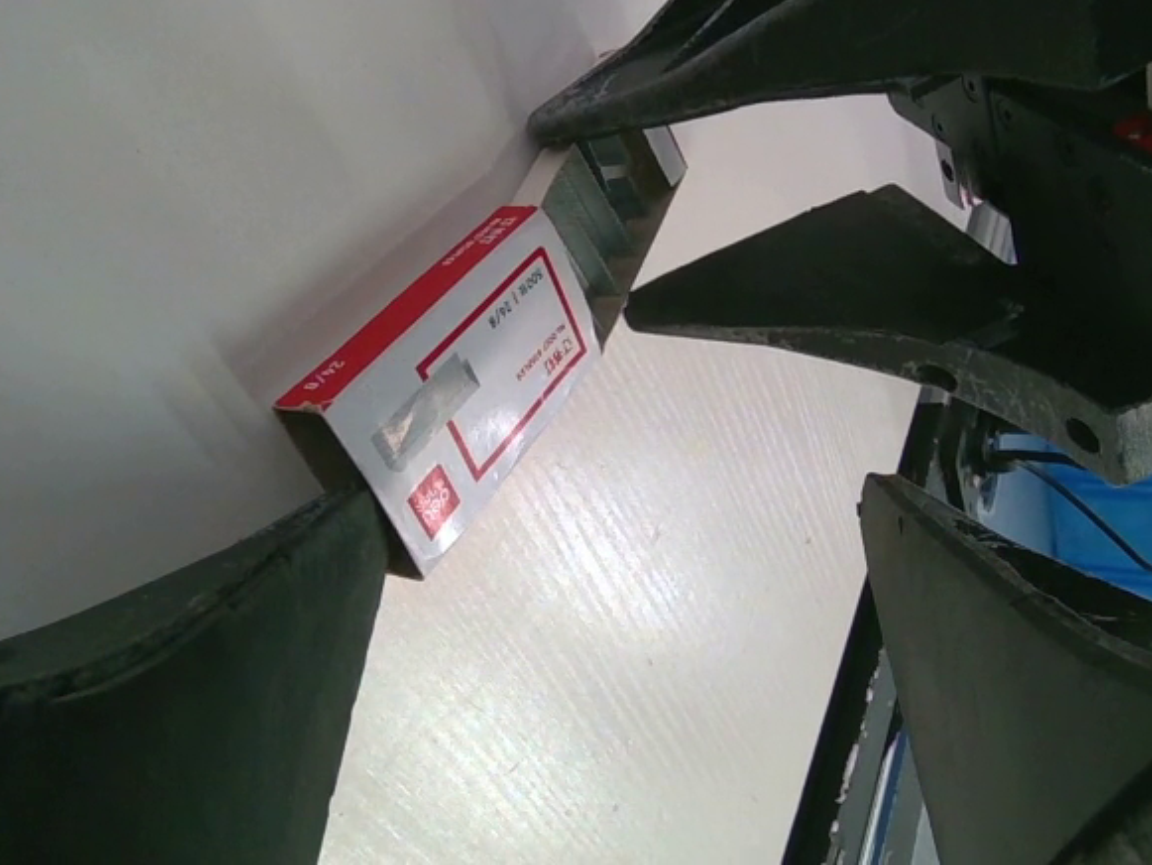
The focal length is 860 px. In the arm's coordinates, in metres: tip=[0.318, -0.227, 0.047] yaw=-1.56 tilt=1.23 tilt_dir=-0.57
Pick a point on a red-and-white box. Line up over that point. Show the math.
Red-and-white box: pixel (445, 383)
Where the gripper would land: (497, 488)
Error right in the picture ~ -0.015 m
Error up in the picture ~ 0.020 m
Picture right, in the arm's axes = (cos(yaw), sin(yaw)) = (cos(-1.56), sin(-1.56)) = (0.011, -1.000)
Picture up, in the arm's axes = (-sin(yaw), cos(yaw)) = (1.000, 0.011)
Move = error right * picture right + error up * picture up = -0.015 * (0.011, -1.000) + 0.020 * (1.000, 0.011) = (0.020, 0.015) m
Target = tip + move = (0.318, -0.227) + (0.020, 0.015) = (0.338, -0.212) m
Length of the move = sqrt(0.020**2 + 0.015**2) = 0.025 m
Lined up to begin with (within 0.02 m)? 0.025 >= 0.02, so no
